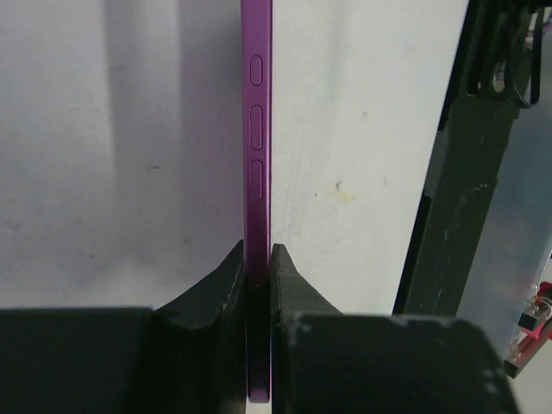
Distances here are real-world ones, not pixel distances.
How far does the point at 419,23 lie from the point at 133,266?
0.222 metres

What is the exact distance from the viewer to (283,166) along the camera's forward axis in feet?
0.596

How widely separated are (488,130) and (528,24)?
90 millimetres

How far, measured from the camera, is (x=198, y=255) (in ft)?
0.544

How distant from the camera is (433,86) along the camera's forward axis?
0.247 m

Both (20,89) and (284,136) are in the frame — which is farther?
(284,136)

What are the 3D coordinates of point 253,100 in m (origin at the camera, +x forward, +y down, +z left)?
(0.099, -0.032, 0.006)

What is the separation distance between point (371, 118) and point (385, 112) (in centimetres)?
1.5

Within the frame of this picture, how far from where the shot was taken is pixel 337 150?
0.204 metres

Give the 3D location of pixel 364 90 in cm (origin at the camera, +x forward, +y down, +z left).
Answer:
(20.3, -7.2, -5.4)

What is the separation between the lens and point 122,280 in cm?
14.6

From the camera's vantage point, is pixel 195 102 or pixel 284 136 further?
pixel 284 136

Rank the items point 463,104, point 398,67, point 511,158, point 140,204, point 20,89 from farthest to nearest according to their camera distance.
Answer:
point 511,158 > point 463,104 > point 398,67 > point 140,204 > point 20,89

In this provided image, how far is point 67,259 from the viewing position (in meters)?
0.130

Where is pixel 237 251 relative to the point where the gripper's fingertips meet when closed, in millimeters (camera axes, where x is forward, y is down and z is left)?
(-22, -2, 9)

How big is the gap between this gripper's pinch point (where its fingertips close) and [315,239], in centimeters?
7.4

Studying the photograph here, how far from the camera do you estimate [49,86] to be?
11.0 centimetres

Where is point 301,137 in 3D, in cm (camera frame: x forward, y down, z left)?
(18.4, -4.0, -1.5)

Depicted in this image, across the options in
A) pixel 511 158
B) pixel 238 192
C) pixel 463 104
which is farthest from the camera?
pixel 511 158

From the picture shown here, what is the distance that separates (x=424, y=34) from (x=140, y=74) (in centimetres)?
18.9

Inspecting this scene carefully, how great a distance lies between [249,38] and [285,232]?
120 millimetres

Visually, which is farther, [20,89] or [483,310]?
[483,310]

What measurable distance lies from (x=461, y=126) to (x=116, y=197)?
0.917 ft

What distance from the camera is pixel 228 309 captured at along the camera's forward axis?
81 mm

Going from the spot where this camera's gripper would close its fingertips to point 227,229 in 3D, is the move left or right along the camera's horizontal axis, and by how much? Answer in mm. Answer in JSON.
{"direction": "left", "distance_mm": 19}

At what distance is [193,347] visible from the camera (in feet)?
0.159

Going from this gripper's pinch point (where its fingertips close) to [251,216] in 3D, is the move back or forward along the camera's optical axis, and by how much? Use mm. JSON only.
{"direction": "back", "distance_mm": 44}
